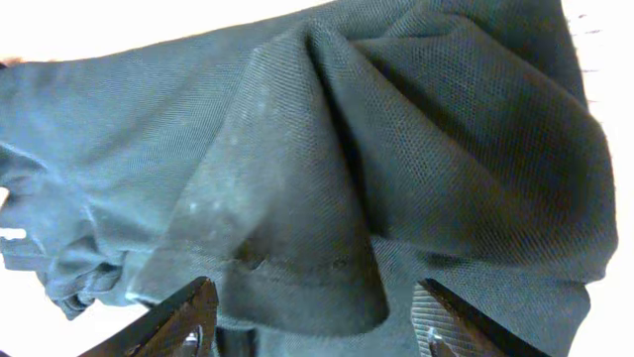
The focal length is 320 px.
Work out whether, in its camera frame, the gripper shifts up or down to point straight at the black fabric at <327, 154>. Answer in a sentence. In my own camera frame, to point at the black fabric at <327, 154> I have to go up.
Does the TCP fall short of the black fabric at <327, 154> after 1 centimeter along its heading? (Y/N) Y.
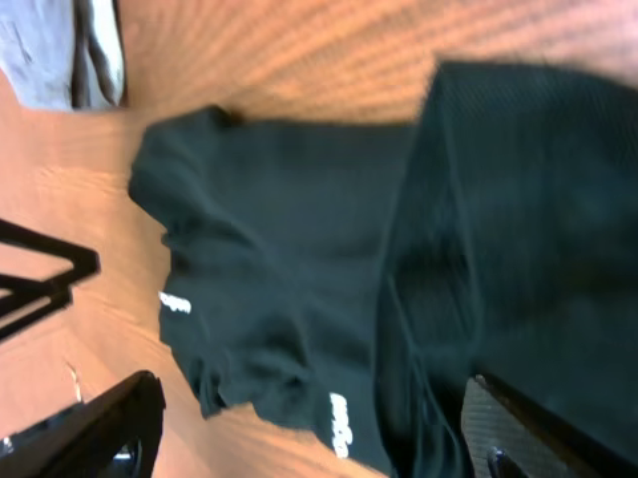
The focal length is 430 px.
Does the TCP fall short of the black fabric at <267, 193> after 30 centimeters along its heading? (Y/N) N.
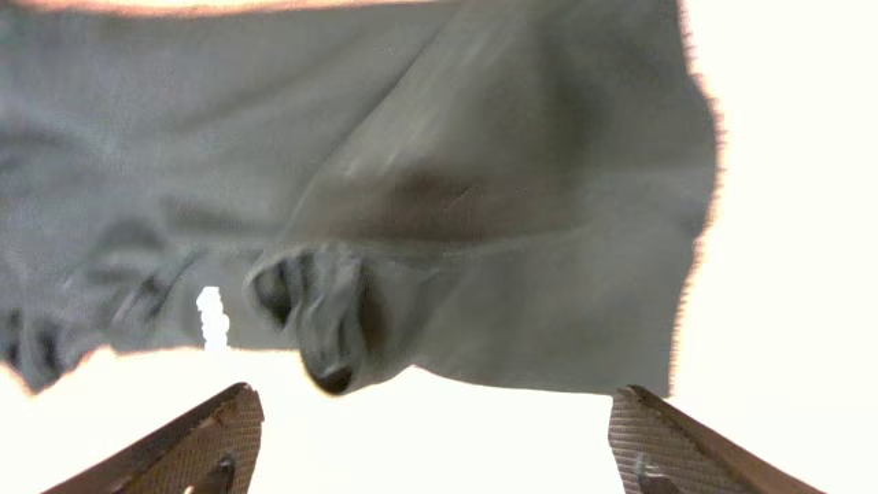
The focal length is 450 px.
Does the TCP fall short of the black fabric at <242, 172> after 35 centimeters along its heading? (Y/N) N.
